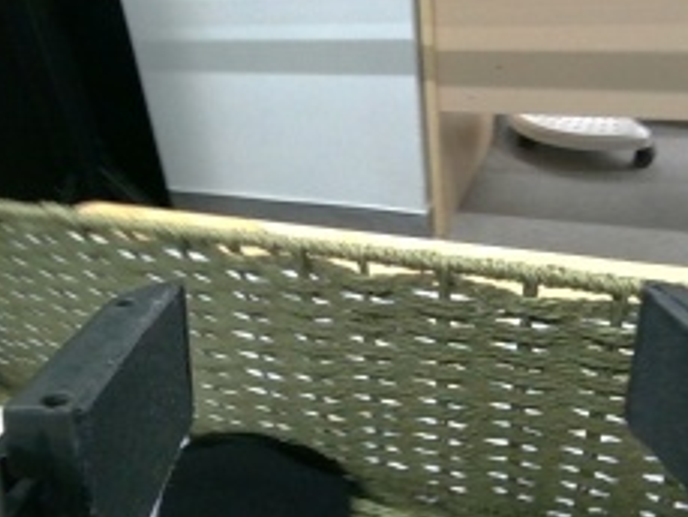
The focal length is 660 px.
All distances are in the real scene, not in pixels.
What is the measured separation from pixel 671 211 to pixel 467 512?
1.581 m

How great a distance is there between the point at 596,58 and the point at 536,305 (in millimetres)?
1238

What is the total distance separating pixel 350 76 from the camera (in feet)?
4.849

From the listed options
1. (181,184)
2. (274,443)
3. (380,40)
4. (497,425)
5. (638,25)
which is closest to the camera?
(497,425)

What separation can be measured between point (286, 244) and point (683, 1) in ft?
3.993

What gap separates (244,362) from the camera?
270 millimetres

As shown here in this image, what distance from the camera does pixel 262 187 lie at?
5.698ft

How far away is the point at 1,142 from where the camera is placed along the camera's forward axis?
1405 millimetres

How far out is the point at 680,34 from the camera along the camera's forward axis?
120.3 cm

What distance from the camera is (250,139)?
65.61 inches

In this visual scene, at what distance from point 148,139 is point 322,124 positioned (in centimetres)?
40.1

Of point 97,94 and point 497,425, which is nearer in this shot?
point 497,425

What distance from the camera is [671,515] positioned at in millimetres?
222

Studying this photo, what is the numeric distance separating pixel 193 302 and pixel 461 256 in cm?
11.5

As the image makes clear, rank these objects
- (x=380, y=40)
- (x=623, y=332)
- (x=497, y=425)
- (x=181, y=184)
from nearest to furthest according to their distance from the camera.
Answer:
(x=623, y=332), (x=497, y=425), (x=380, y=40), (x=181, y=184)

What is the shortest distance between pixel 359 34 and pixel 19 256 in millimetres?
1226

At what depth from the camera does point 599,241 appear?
5.095ft

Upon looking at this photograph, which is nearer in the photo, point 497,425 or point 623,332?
point 623,332

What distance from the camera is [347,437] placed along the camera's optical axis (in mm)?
268

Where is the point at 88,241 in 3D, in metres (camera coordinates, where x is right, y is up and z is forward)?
(-0.107, 0.007, 0.276)

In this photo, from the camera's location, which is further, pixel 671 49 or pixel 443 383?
pixel 671 49

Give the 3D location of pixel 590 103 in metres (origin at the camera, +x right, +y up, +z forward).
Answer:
(0.507, 0.318, 1.342)

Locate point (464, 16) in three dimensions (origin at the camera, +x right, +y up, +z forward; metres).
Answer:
(0.245, 0.490, 1.334)
